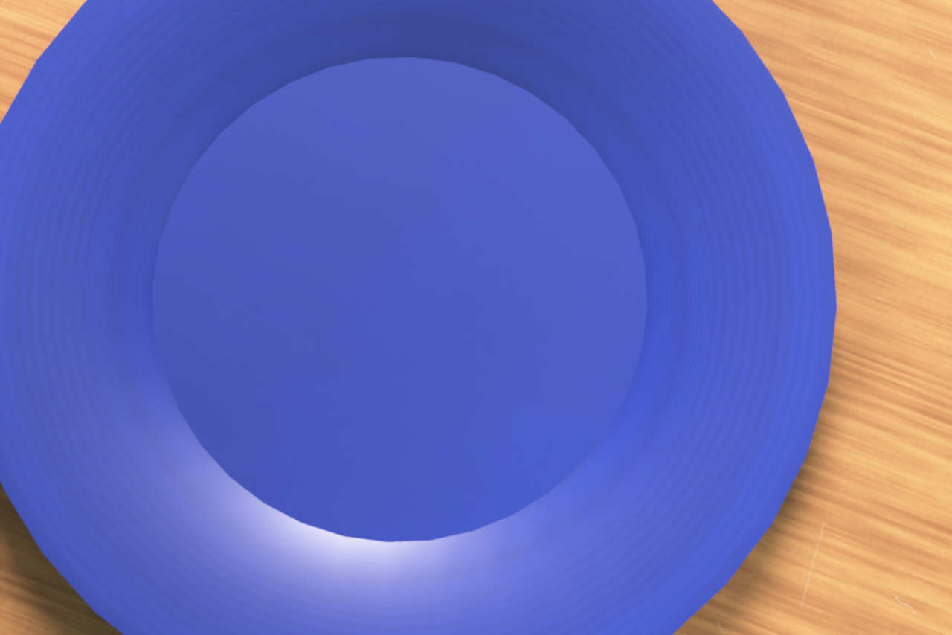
How far away from the viewer does pixel (782, 198) sit in centimetres?

69.8 cm

Along the viewing direction, how far away is the plate at (406, 313) in centimetres?

70.2 cm

How far is it from the plate at (406, 313) over to pixel (782, 198) in centimetres?

10.0 cm

dist pixel (521, 296) to pixel (91, 344) in centimetres?

11.0 cm

How much distance separates the camera from pixel (523, 433) in centimetres?

69.6 cm

At what distance from the camera does pixel (537, 179) appear in centimetres?

70.8 cm

Kindly provide the distance between pixel (862, 33) and pixel (523, 433). Answer in centimetres.

13.9 cm

